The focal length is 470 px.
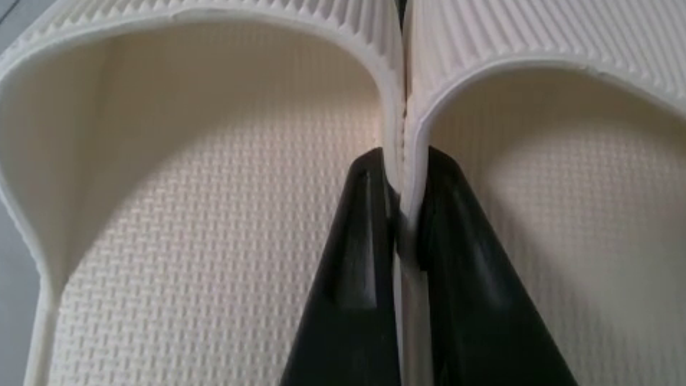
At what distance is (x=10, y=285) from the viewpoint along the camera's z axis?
0.884 meters

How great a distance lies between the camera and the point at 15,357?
32.57 inches

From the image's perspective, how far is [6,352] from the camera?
0.839 metres

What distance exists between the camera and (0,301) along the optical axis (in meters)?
0.875
